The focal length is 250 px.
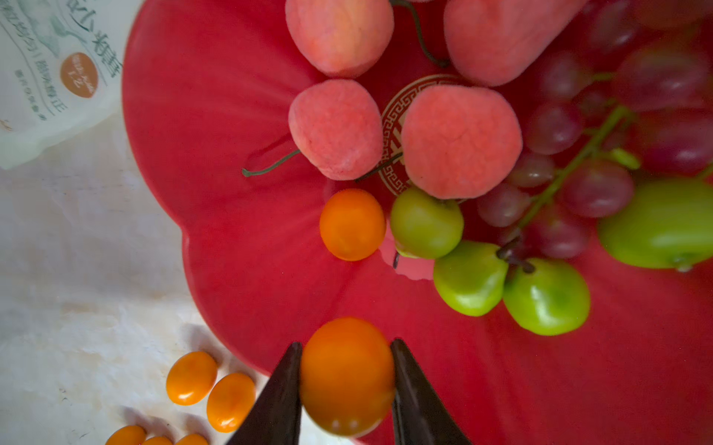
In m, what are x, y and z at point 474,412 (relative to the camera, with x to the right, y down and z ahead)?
(0.055, 0.081, 0.108)

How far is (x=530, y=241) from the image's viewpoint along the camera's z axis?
102 millimetres

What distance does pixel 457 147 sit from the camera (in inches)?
3.31

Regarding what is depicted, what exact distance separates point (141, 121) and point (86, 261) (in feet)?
0.610

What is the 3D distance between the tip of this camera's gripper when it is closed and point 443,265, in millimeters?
55

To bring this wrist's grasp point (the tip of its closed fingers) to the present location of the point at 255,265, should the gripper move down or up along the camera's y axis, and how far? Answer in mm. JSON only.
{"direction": "up", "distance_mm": 25}

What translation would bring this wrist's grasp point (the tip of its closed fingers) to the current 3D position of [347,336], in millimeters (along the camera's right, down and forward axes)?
(1, -13, -14)

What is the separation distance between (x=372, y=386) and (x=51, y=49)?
0.258 m

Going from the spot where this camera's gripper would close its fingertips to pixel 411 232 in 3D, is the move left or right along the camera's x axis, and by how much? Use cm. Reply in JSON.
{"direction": "right", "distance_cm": 2.9}

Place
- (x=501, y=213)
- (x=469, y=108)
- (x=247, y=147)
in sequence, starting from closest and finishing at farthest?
(x=469, y=108) → (x=501, y=213) → (x=247, y=147)

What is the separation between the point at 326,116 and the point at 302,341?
0.100 metres

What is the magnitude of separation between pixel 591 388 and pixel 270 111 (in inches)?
7.00

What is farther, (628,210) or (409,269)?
(409,269)

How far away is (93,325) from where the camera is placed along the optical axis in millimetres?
229

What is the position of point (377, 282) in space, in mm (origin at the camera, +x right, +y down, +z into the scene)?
(17, 37, 140)

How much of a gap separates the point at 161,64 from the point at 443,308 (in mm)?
165

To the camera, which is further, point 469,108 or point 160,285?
point 160,285

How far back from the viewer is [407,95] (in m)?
0.119

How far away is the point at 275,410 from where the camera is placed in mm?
63

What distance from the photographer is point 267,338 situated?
0.124m

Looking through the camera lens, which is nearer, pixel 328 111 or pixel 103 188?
pixel 328 111

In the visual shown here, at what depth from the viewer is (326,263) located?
0.463 ft

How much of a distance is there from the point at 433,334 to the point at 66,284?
1.024 ft

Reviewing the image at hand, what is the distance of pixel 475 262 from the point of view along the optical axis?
0.103 meters

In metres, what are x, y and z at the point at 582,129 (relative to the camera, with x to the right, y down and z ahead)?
(0.080, -0.026, 0.085)

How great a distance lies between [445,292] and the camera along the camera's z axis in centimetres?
11.2

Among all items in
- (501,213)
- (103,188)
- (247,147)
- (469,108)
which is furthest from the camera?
(103,188)
